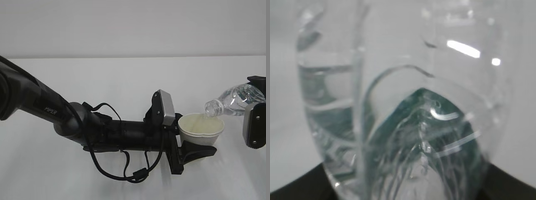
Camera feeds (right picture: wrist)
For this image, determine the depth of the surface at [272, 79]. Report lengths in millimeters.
Depth: 194 mm.

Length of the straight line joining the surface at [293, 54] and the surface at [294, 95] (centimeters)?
4.3 cm or so.

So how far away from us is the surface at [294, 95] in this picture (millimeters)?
Approximately 221 mm.

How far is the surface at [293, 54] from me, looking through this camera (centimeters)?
Estimated at 21.2 cm.

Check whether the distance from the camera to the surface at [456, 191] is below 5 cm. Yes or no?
no

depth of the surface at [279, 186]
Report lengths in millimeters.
Roughly 218 mm from the viewpoint.

